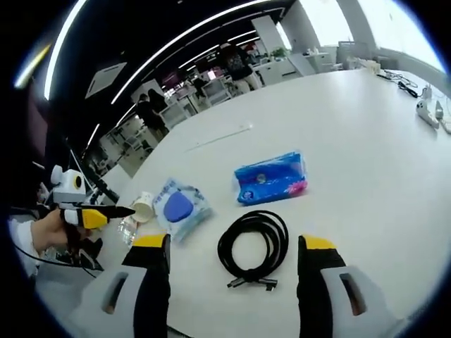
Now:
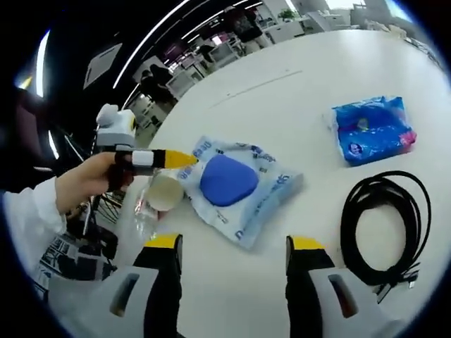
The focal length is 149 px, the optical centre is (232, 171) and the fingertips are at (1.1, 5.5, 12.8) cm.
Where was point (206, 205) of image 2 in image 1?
[165, 220]
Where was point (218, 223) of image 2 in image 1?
[168, 231]
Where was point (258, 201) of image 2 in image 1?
[188, 220]
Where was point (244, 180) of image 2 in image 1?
[185, 208]
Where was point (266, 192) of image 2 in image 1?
[193, 216]
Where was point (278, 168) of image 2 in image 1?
[202, 204]
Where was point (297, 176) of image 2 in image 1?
[207, 209]
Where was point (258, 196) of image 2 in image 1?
[189, 218]
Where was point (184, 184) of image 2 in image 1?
[155, 207]
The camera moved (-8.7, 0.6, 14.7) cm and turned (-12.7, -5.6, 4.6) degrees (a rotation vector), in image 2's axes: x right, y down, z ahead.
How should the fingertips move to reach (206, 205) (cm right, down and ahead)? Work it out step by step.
In image 1: (165, 220)
Lens distortion: too large to triangulate
Depth ≈ 21.8 cm
Right of the camera = (x - centre x) × depth / focal length = (206 - 232) × 21.8 / 149 = -3.8 cm
Down from the camera = (y - centre y) × depth / focal length = (205 - 171) × 21.8 / 149 = 5.0 cm
From the fingertips = (right, down, depth) - fingertips = (-3.8, 5.0, 21.8) - (1.1, 5.5, 12.8) = (-4.9, -0.5, 9.0) cm
Is that point where the fingertips would close? no
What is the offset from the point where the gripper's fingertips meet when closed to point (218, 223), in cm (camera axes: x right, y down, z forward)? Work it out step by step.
In image 1: (168, 231)
Lens distortion: too large to triangulate
Depth ≈ 18.3 cm
Right of the camera ≈ -1.8 cm
Down from the camera ≈ 6.6 cm
From the fingertips = (right, down, depth) - fingertips = (-1.8, 6.6, 18.3) - (1.1, 5.5, 12.8) = (-2.9, 1.1, 5.5) cm
Is that point where the fingertips would close? no
